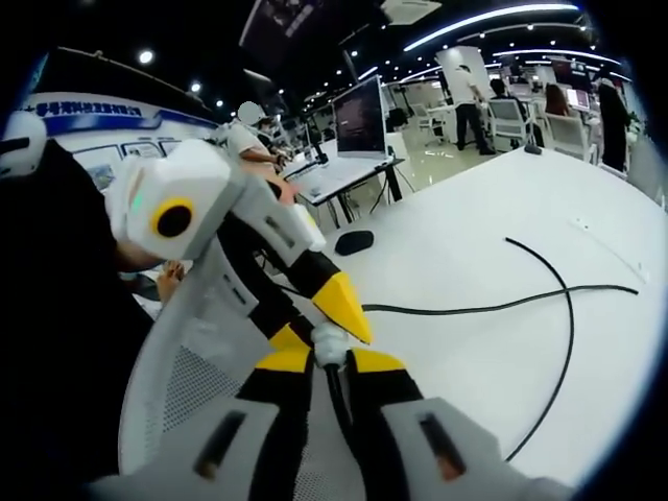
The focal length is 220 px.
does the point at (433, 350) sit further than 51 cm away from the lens nope
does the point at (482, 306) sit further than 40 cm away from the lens nope
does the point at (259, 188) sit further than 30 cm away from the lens nope
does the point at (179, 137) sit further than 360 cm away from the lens nope
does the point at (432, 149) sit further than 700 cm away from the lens nope
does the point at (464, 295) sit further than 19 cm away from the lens yep
